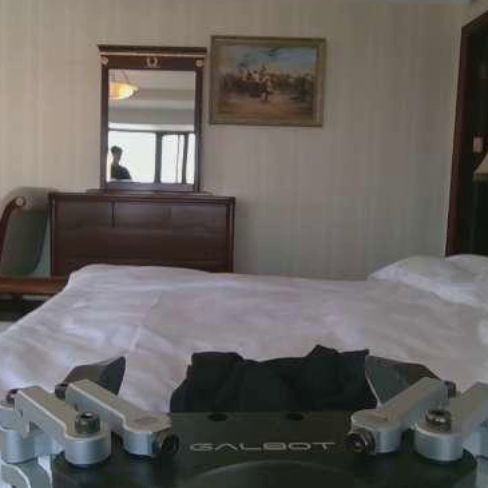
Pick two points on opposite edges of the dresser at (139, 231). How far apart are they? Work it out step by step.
Actual span ≈ 111.4 cm
Endpoints: (51, 234), (233, 229)
Span in pixels = √((233 − 51)² + (234 − 229)²) = 182 px
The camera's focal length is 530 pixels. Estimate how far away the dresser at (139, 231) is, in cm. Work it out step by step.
Depth = focal length × actual span ÷ span in pixels = 530 × 111.4 ÷ 182 = 324.4 cm
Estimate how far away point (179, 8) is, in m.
3.56
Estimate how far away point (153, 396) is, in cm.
68.3
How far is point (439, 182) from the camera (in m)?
3.69
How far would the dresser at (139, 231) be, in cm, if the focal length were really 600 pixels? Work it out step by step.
Depth = focal length × actual span ÷ span in pixels = 600 × 111.4 ÷ 182 = 367.3 cm
